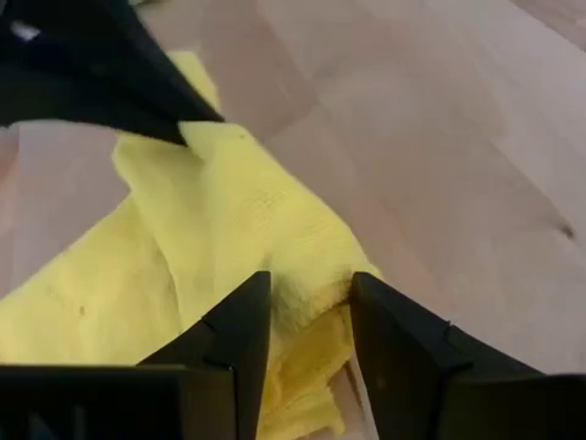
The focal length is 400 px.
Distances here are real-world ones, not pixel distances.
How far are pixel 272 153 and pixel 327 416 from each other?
125 millimetres

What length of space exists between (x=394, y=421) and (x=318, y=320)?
3.6cm

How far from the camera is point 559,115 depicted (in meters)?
0.151

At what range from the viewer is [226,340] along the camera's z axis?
6.5cm

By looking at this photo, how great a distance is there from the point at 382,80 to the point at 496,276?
10.7cm

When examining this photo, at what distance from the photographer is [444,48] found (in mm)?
185

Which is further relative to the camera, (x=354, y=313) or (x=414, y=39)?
(x=414, y=39)

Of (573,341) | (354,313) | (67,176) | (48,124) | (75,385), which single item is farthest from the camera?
(48,124)

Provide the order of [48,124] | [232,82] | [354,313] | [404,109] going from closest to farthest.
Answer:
[354,313], [404,109], [232,82], [48,124]

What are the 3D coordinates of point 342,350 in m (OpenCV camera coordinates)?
(0.015, 0.040, 0.122)

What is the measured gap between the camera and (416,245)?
0.506 feet

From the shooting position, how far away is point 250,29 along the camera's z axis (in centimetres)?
25.8

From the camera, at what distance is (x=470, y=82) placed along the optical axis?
0.172 m

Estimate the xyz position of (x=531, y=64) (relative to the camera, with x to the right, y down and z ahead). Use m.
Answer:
(0.097, -0.063, 0.164)

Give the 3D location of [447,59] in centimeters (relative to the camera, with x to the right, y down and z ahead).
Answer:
(7.0, -7.3, 18.2)

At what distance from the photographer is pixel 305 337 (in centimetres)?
11.0

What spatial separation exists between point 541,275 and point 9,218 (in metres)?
0.347

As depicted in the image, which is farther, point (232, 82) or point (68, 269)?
point (232, 82)

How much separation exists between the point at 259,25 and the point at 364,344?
0.751 feet

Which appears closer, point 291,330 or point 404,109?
point 291,330

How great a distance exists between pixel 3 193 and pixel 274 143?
0.849ft

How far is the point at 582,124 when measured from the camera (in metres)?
0.146

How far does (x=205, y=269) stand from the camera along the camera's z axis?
0.161 m
